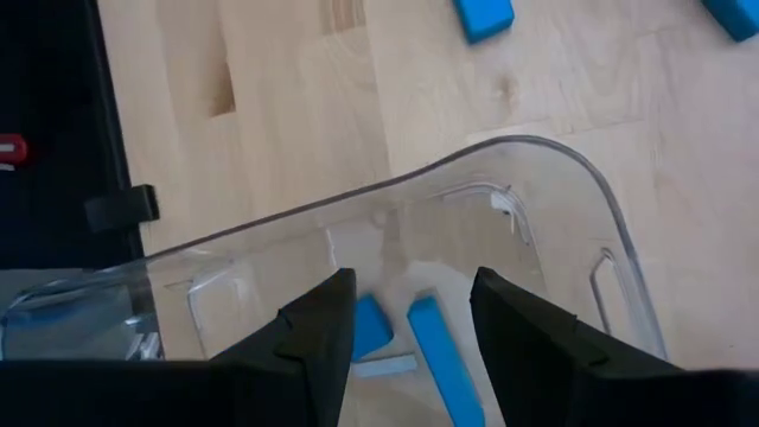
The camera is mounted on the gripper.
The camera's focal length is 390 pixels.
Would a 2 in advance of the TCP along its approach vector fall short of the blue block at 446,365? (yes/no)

yes

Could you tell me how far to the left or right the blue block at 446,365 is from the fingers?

My estimate is 24 mm to the right.

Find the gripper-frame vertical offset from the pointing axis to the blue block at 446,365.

Move the gripper 96 mm down.

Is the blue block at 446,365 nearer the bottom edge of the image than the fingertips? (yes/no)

Yes.

